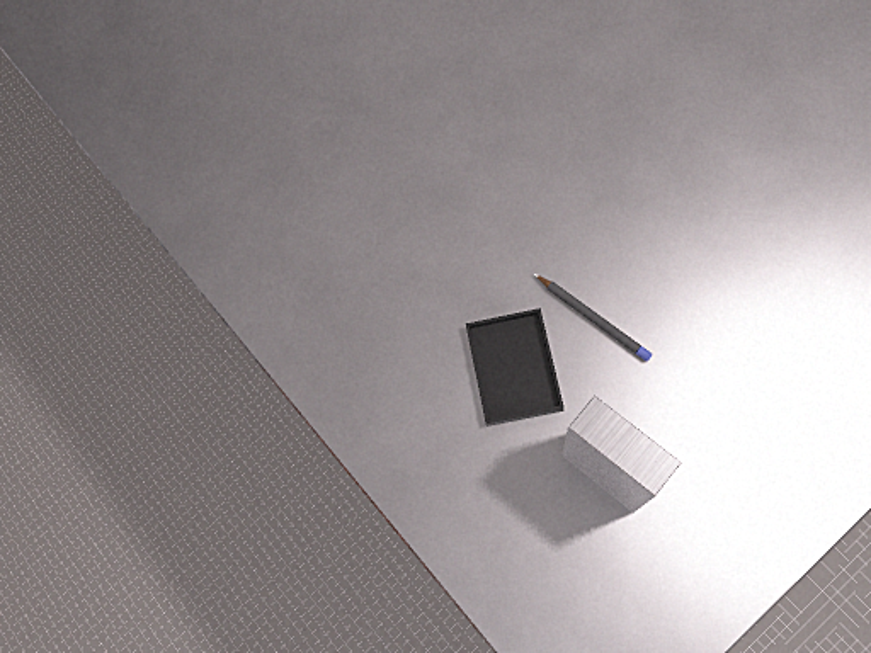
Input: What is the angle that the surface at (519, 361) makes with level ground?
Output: 0°
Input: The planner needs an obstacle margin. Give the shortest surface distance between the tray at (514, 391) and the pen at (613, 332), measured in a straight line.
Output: 0.7in
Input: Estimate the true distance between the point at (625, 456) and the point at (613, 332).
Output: 6.4in
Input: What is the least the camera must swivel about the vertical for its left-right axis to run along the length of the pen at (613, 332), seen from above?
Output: 41°
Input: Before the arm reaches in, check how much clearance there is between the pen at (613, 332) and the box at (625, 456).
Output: 2.9in
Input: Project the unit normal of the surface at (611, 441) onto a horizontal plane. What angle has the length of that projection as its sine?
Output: 0°
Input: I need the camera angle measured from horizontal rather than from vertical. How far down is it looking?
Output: 70°
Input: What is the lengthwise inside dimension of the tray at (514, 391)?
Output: 3.2in
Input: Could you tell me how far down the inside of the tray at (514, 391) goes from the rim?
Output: 0.3in
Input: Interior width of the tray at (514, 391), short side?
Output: 2.3in
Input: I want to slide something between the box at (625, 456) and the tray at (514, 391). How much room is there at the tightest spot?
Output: 0.8in
